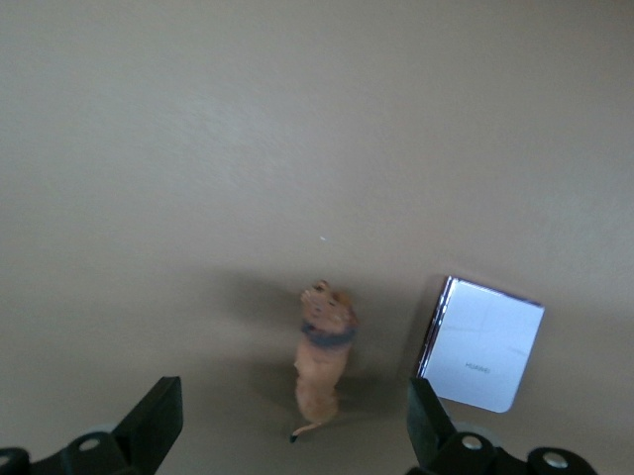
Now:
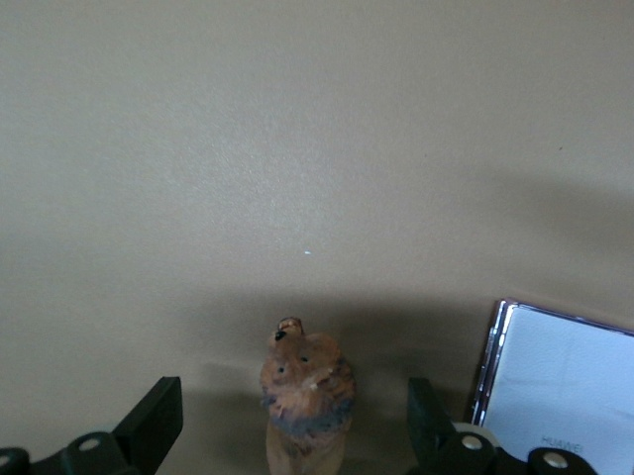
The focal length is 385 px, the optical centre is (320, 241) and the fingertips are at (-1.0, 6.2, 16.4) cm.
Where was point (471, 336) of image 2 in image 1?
[427, 299]
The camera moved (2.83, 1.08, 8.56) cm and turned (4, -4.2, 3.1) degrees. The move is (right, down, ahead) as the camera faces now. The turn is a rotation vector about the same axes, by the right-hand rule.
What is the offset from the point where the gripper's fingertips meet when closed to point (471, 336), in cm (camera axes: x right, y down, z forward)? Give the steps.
In image 1: (427, 299)
Lens distortion: small, but the point shifts too little to triangulate reliably
Estimated depth ≈ 18.2 cm
Right of the camera = (x - centre x) × depth / focal length = (471 - 320) × 18.2 / 385 = 7.1 cm
Down from the camera = (y - centre y) × depth / focal length = (336 - 241) × 18.2 / 385 = 4.5 cm
Offset = (right, down, depth) - fingertips = (7.1, 4.5, 18.2) - (-1.0, 6.2, 16.4) = (8.1, -1.7, 1.8) cm
If I closed now, would that point be between the fingertips? no
